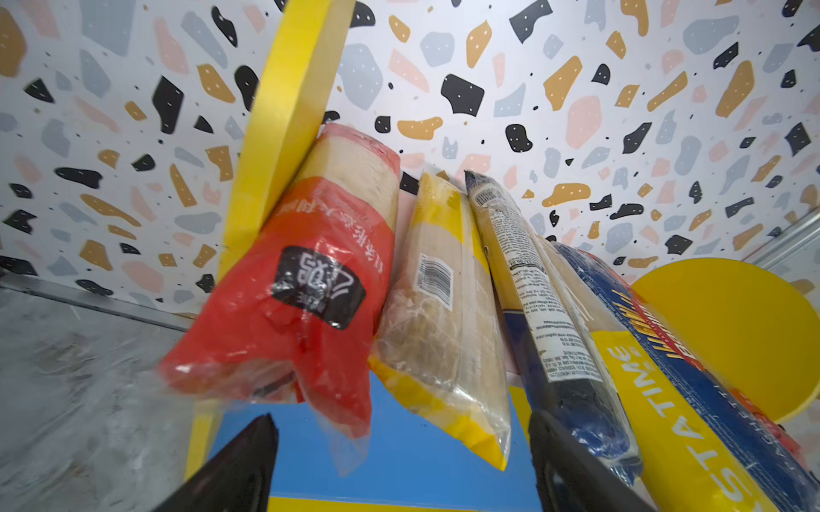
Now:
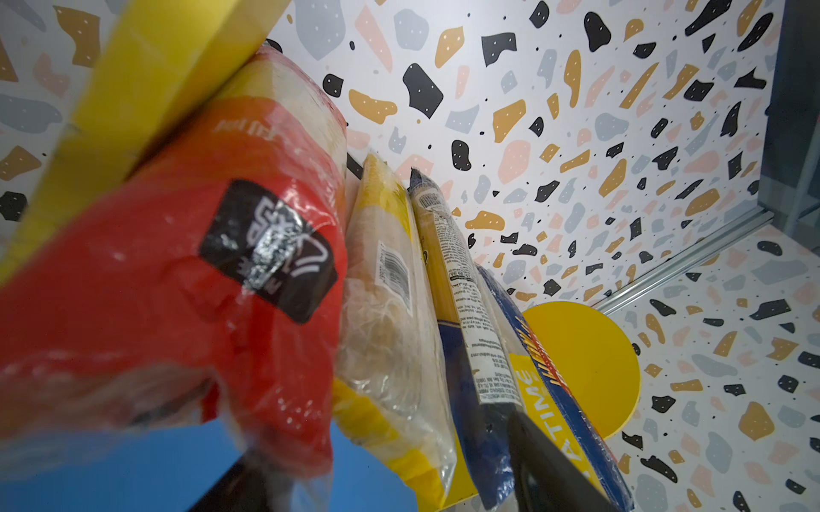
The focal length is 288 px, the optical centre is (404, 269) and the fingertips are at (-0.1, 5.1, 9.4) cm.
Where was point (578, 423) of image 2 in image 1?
[712, 400]
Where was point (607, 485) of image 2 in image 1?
[764, 472]
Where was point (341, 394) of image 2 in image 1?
[387, 373]
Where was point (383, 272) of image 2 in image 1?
[421, 279]
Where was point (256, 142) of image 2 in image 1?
[301, 216]
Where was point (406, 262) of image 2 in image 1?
[451, 265]
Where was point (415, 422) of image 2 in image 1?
[455, 393]
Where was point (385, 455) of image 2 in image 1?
[440, 422]
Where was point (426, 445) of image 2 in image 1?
[474, 414]
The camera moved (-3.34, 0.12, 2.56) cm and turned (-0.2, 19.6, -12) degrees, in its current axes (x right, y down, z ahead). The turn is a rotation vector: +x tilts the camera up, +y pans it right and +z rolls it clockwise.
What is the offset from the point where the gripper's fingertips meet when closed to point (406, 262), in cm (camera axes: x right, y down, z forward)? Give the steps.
In image 1: (451, 265)
Lens distortion: small
Corrected for the turn = (451, 265) rotated by (0.2, -19.6, 12) degrees = (352, 263)
Shift in x = 352 - 406 = -54 px
Pixels from centre = 352 - 404 = -52 px
Depth = (focal length * move right - pixels from centre * move ahead) / shift = (288 * (-3.34) - (-52) * 2.56) / (-54) = (-961.92 - (-133.12)) / (-54) = -828.8 / (-54) = 15.3 cm
Right of the camera = (x - centre x) * depth / focal length = (406 - 404) * 15.3 / 288 = 0.1 cm
Down from the camera = (y - centre y) * depth / focal length = (262 - 269) * 15.3 / 288 = -0.4 cm
From the fingertips = (right, down, depth) - fingertips = (0.1, -0.4, 15.3) - (-0.1, 5.1, 9.4) = (0.2, -5.5, 5.9) cm
Would closing now pinch that exact spot? no
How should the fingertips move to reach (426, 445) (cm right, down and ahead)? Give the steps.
In image 1: (474, 414)
Lens distortion: small
Corrected for the turn = (474, 414) rotated by (0.2, -19.6, 12) degrees = (343, 413)
Shift in x = 343 - 426 = -83 px
Pixels from centre = 343 - 404 = -61 px
Depth = (focal length * move right - pixels from centre * move ahead) / shift = (288 * (-3.34) - (-61) * 2.56) / (-83) = (-961.92 - (-156.16)) / (-83) = -805.76 / (-83) = 9.7 cm
Right of the camera ≈ 0.8 cm
Down from the camera ≈ 5.5 cm
From the fingertips = (right, down, depth) - fingertips = (0.8, 5.5, 9.7) - (-0.1, 5.1, 9.4) = (0.9, 0.4, 0.3) cm
Would closing now pinch that exact spot? yes
